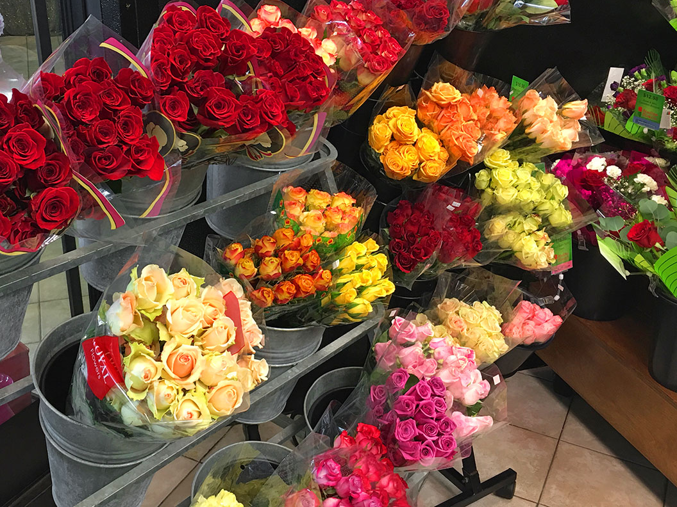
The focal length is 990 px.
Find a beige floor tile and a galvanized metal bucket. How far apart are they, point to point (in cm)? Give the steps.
Beige floor tile: at (597, 434), depth ≈ 293.0 cm
Galvanized metal bucket: at (79, 440), depth ≈ 143.2 cm
Offset in the image plane ≈ 124.8 cm
Depth offset = 293.0 − 143.2 = 149.8 cm
Distance = √(offset in the image plane² + depth offset²) = √(124.8² + 149.8²) = 195.0 cm
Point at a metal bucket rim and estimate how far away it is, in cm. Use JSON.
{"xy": [231, 446], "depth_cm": 182.6}
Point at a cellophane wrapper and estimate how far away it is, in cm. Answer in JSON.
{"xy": [155, 125], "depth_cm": 143.0}
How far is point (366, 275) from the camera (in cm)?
179.0
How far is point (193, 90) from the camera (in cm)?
143.2
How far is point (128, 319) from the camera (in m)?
1.391
